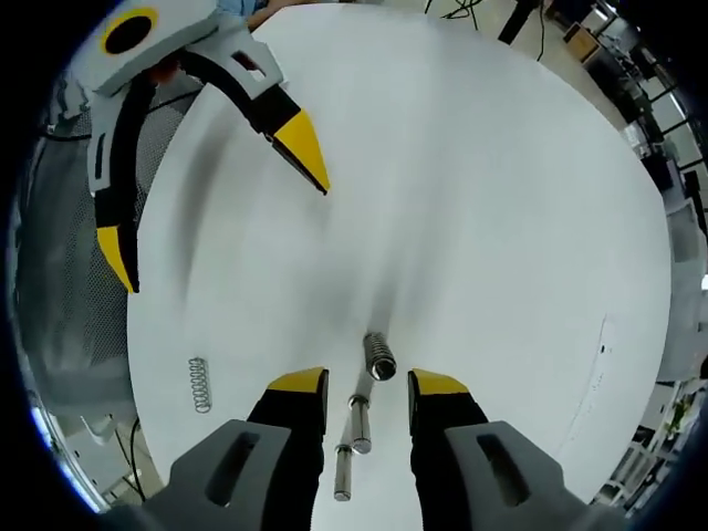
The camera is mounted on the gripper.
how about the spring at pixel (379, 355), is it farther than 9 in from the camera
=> No
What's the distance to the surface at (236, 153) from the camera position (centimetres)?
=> About 17.1 cm
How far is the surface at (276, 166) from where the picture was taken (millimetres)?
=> About 172 mm
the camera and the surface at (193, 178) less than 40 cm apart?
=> Yes
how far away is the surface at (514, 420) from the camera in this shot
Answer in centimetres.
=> About 16.6 cm
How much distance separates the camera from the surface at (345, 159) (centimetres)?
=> About 17.4 cm
